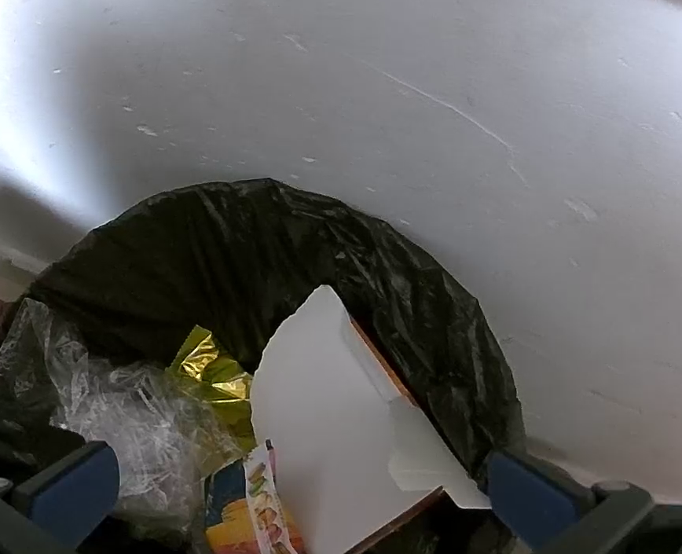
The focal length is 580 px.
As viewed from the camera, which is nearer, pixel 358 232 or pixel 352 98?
pixel 352 98

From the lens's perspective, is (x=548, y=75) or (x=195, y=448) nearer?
(x=548, y=75)

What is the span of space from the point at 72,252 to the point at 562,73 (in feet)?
0.930

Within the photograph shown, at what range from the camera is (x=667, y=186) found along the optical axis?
211 mm

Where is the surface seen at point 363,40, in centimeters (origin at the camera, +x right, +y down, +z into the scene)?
(1.0, -9.6, 22.4)

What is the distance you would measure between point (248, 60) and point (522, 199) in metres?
0.142

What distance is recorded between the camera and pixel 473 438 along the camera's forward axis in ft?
0.934

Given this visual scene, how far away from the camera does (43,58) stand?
0.320m

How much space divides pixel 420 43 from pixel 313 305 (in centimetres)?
20.4

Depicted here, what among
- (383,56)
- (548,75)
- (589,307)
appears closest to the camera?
(548,75)

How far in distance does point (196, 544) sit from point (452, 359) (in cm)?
18.5

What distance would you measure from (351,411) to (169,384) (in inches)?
4.46

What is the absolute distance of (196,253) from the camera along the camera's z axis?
1.197 ft

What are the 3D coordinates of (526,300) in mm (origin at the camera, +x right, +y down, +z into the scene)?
(104, 12, 319)

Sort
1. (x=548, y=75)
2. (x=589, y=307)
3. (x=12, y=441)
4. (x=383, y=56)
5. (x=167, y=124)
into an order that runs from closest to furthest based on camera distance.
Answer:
(x=12, y=441) < (x=548, y=75) < (x=383, y=56) < (x=589, y=307) < (x=167, y=124)

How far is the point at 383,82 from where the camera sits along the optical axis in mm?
239

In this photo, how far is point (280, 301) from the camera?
0.384 meters

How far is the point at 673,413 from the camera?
33.6cm

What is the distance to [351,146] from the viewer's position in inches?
11.13

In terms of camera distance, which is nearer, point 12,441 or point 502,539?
point 12,441

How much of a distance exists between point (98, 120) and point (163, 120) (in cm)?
6.5

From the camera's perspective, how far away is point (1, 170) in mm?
513

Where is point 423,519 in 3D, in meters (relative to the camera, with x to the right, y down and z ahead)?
(0.041, 0.115, 0.261)
